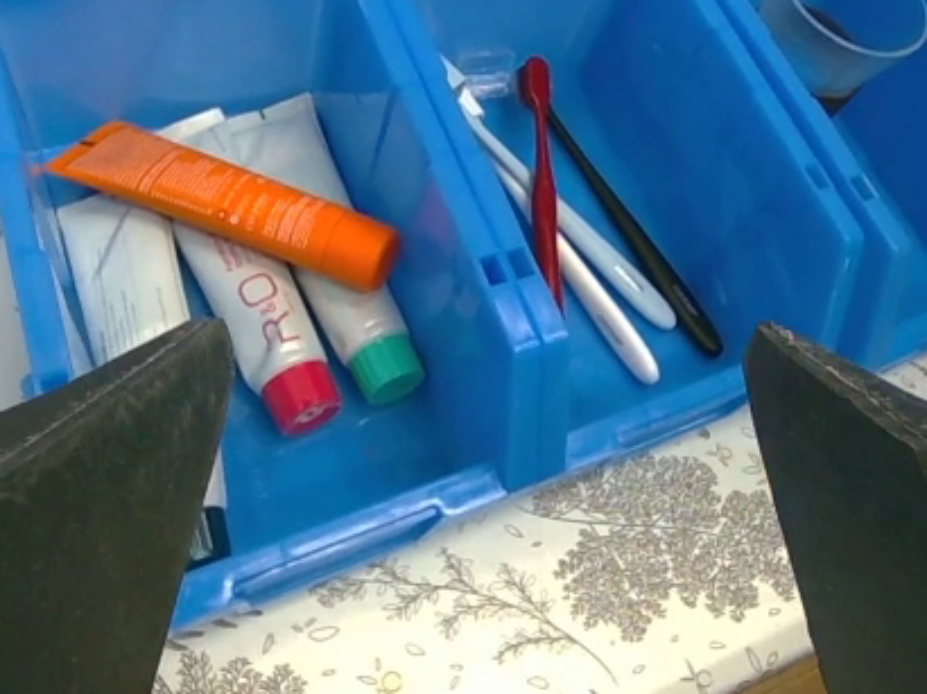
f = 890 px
1. How far does the TCP still need to travel forward to reach the level of the green cap at <387, 367>?
110 mm
2. distance left right from fingers to the green cap at <387, 367>?
left: 44 mm
3. Sideways adjustment for the black toothbrush at <688, 310>?
right: 95 mm
4. In the approach direction, what's the distance between the fingertips and the black toothbrush at <688, 310>?
172 mm
5. you're the gripper. is the red toothbrush at <539, 71> less than 500 mm from your fingertips? Return a boolean.
true
6. Does the end effector need a leftward or rightward shift to align with the orange tube at <191, 186>?
left
